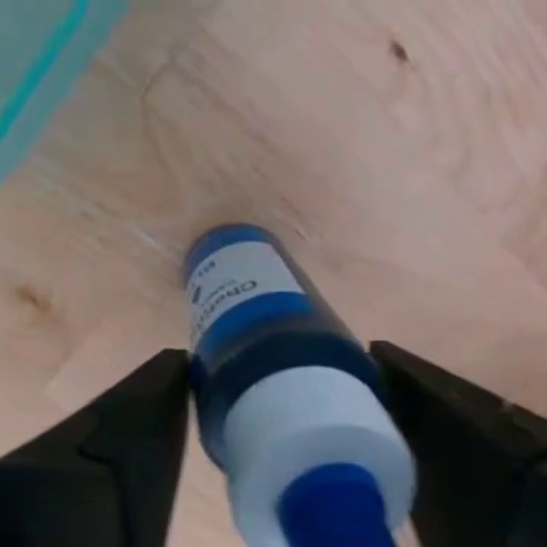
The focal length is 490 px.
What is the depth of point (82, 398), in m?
0.17
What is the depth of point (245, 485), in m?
0.07
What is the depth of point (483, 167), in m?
0.16
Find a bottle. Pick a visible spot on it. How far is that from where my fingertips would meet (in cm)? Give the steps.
Where the fingertips would meet: pixel (280, 359), depth ≈ 10.9 cm
Bottle: pixel (303, 442), depth ≈ 6.6 cm
Ahead = object depth - fingertip depth = 6.6 - 10.9 = -4.3 cm
Right of the fingertips ≈ -0.1 cm
Down from the fingertips ≈ 0.4 cm
Distance = sqrt(ahead^2 + right^2 + down^2) = sqrt((-4.3)^2 + (-0.1)^2 + 0.4^2) = 4.3 cm
